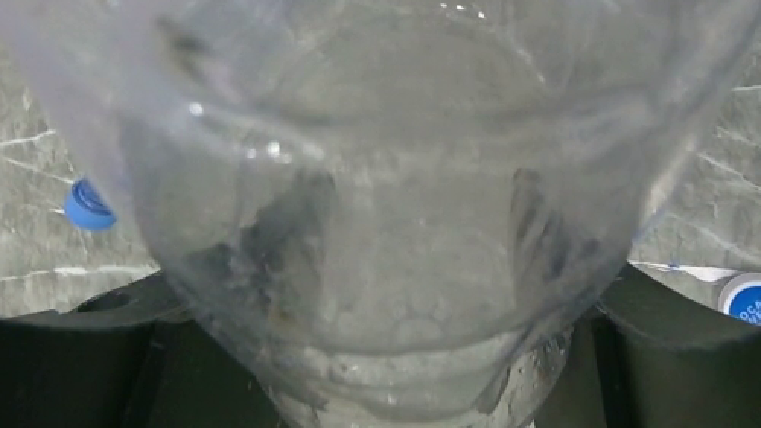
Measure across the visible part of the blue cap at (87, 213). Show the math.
Actual size: about 3.1 cm
Opposite edges: (70, 190), (101, 230)
Size in the image = sqrt((101 - 70)^2 + (230 - 190)^2) = 51 px
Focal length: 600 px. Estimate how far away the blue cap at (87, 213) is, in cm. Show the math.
Distance = focal length * actual size / size in the image = 600 * 3.1 / 51 = 36.5 cm
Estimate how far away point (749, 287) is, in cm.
24.4
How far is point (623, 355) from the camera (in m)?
0.06
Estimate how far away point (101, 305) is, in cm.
7.6
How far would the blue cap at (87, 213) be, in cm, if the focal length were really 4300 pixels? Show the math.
Distance = focal length * actual size / size in the image = 4300 * 3.1 / 51 = 261.4 cm
